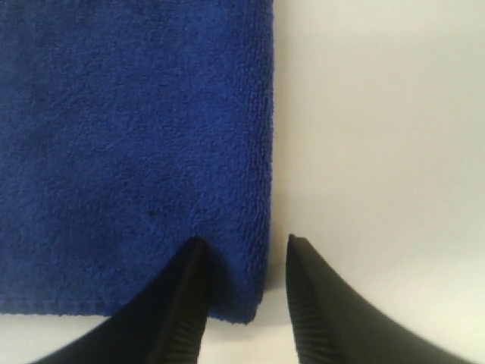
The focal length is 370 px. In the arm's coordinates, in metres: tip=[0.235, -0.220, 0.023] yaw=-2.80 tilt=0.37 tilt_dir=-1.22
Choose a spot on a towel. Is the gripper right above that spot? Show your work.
Towel: at (137, 102)
Where the gripper would land: (246, 264)
Error right in the image ≈ -0.036 m
Error up in the image ≈ 0.053 m
Image right, in the arm's axes = (cos(yaw), sin(yaw)) = (cos(-2.80), sin(-2.80)) = (-0.942, -0.335)
Image up, in the arm's axes = (-sin(yaw), cos(yaw)) = (0.335, -0.942)
Move = error right × image right + error up × image up = -0.036 × (-0.942, -0.335) + 0.053 × (0.335, -0.942) = (0.052, -0.038) m
Goal = tip + move = (0.235, -0.220) + (0.052, -0.038) = (0.287, -0.258) m
Distance to move = √(0.052² + (-0.038)²) = 0.064 m
Lined up (within 0.02 m)? 0.064 ≥ 0.02, so no
